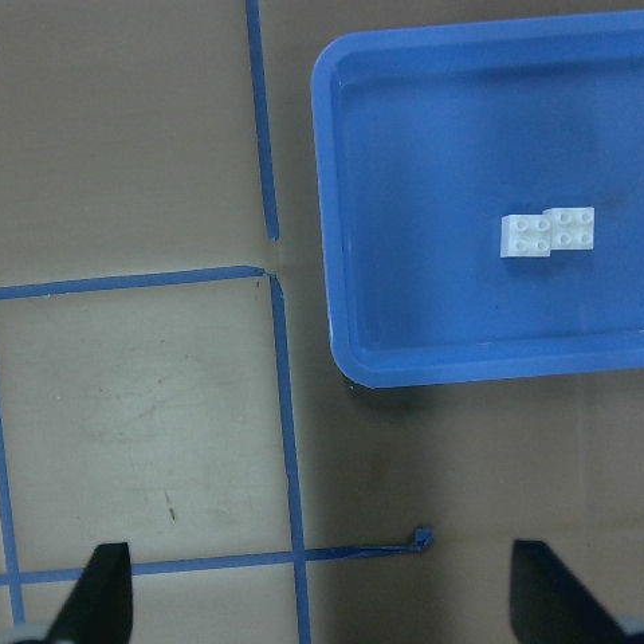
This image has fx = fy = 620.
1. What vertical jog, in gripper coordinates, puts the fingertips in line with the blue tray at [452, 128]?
177mm up
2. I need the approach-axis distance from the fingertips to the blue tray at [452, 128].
about 352mm
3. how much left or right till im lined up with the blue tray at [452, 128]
128mm to the right
